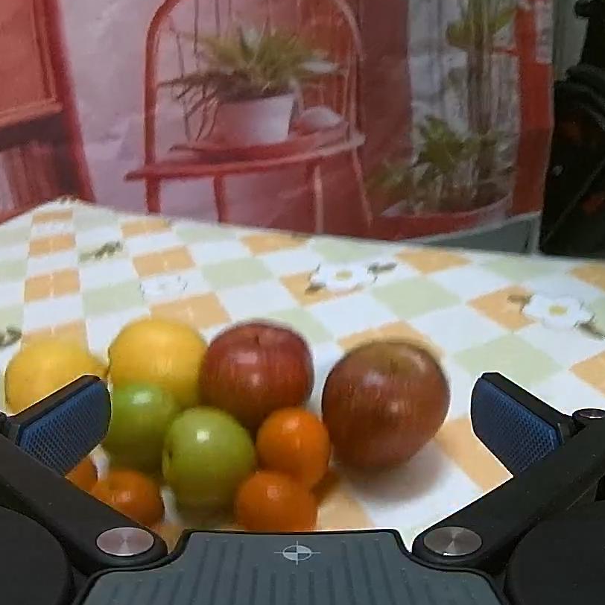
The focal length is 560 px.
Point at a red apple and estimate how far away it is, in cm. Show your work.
Pixel: (255, 371)
Endpoints: (209, 344), (306, 400)
Size in the image = √((306 − 209)² + (400 − 344)²) = 112 px
True size ≈ 5.8 cm
Distance = focal length × true size ÷ size in the image = 560 × 5.8 ÷ 112 = 29.0 cm
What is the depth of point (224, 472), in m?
0.233
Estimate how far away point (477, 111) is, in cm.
114.8
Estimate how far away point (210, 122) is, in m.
0.976
